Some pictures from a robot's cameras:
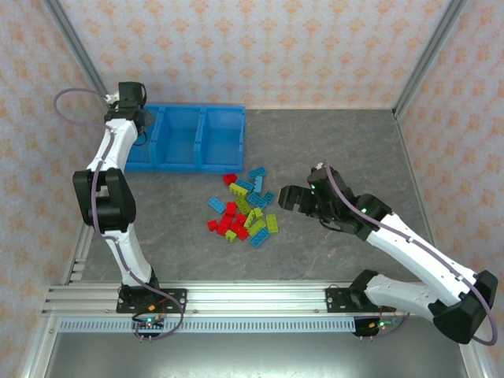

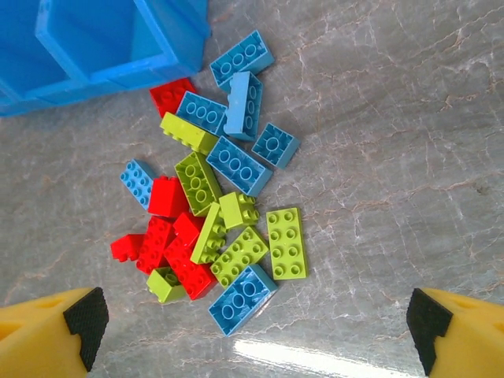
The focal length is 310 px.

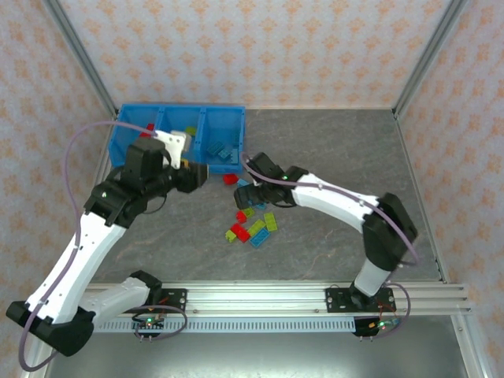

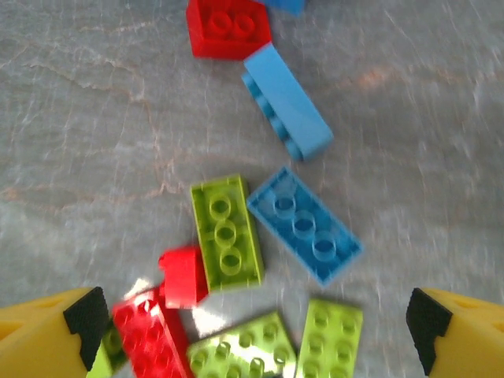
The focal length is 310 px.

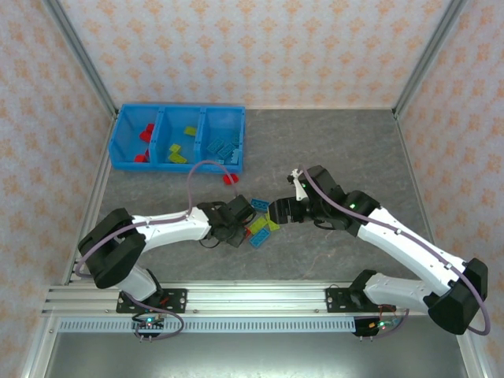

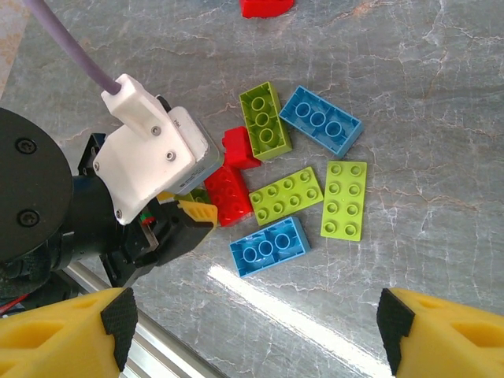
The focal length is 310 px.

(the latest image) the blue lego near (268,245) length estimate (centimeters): 7
